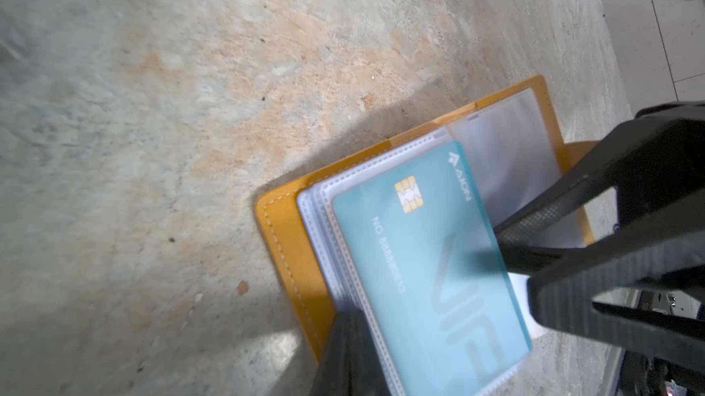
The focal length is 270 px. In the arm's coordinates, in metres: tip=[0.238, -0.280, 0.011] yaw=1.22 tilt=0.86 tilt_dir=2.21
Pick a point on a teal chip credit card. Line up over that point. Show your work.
Teal chip credit card: pixel (413, 220)
Spot straight below the gripper: (334, 321)
Offset right in the image: about 0.017 m
Offset up in the image: about 0.034 m
Image right, in the arm's axes = (cos(yaw), sin(yaw)) = (cos(1.22), sin(1.22)) = (0.344, 0.939)
Image up, in the arm's axes = (-sin(yaw), cos(yaw)) = (-0.939, 0.344)
Move = offset right * image right + offset up * image up = 0.017 * (0.344, 0.939) + 0.034 * (-0.939, 0.344) = (-0.026, 0.028) m
Target = tip + move = (0.238, -0.280) + (-0.026, 0.028) = (0.212, -0.252) m
Length of the move = sqrt((-0.026)^2 + 0.028^2) = 0.038 m
Lined up to begin with (within 0.02 m)? 0.038 >= 0.02, so no
